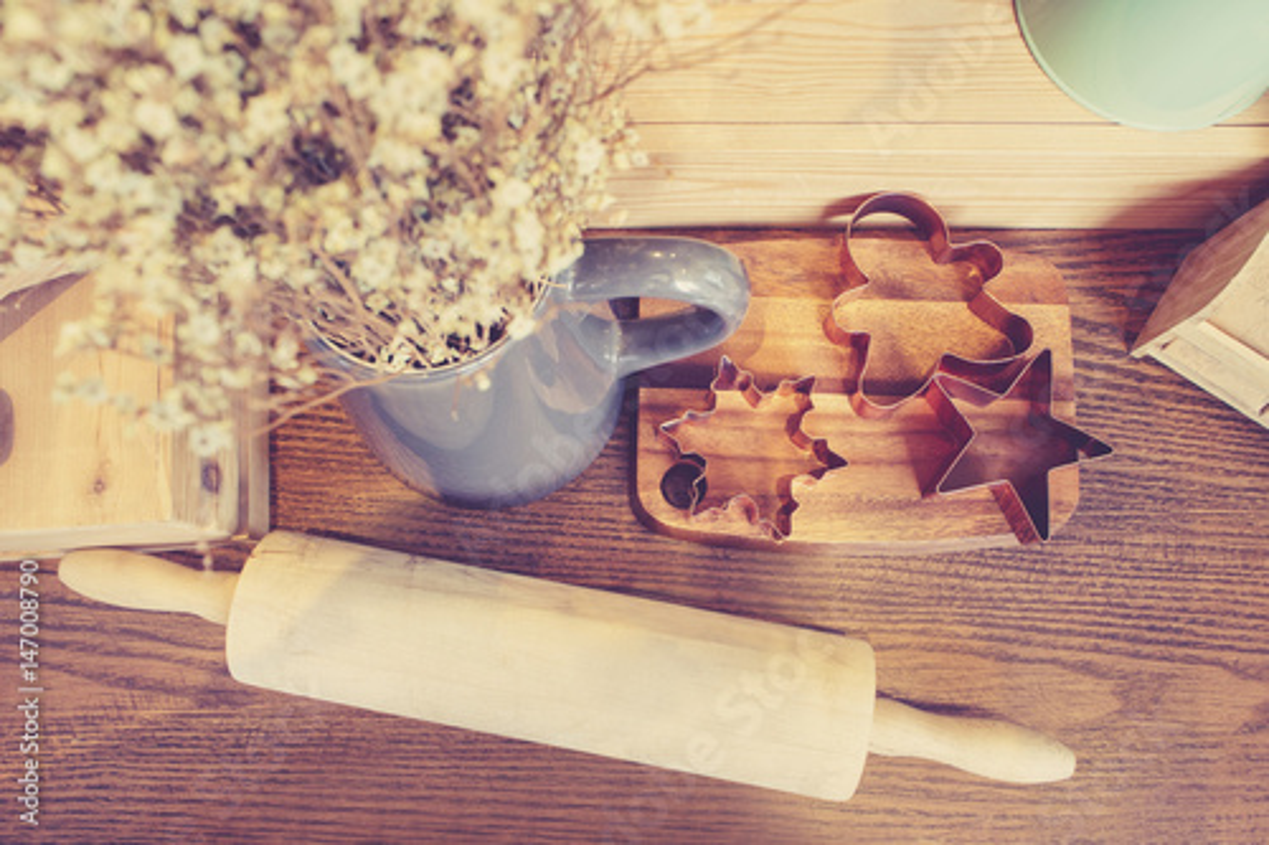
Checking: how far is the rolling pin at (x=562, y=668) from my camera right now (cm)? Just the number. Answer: 41.3
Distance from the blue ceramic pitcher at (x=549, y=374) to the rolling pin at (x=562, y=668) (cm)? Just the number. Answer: 11.9
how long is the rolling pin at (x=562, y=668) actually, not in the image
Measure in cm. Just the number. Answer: 39.2
